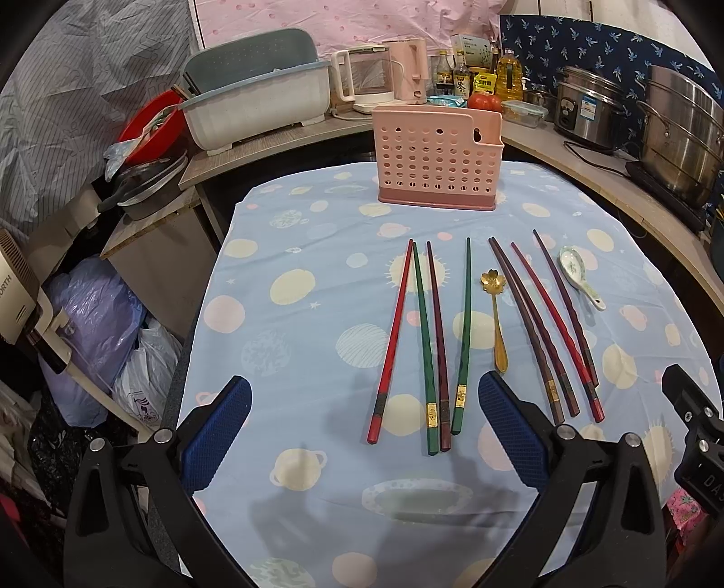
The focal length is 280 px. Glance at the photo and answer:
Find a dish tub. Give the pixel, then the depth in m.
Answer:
[254,108], 0.544 m

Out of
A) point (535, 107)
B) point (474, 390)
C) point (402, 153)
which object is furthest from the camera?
point (535, 107)

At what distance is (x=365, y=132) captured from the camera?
2.156 feet

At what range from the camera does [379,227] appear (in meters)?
0.37

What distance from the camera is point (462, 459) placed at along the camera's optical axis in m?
0.17

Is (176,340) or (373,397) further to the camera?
(176,340)

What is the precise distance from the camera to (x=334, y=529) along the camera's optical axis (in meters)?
0.14

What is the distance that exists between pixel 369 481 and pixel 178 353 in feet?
2.99

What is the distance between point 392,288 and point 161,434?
25.0 centimetres

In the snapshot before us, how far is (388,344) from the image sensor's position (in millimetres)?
239

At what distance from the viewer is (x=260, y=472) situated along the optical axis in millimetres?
168

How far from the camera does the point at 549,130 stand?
0.67 metres

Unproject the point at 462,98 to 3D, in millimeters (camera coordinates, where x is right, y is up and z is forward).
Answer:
(376, 734, 808)

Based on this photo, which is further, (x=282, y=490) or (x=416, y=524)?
(x=282, y=490)

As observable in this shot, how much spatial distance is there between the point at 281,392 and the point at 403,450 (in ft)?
0.36

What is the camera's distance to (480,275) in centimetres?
28.9

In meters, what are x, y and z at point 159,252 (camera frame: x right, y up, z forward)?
(-0.570, 0.117, 0.627)

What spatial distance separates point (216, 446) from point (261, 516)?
131 millimetres
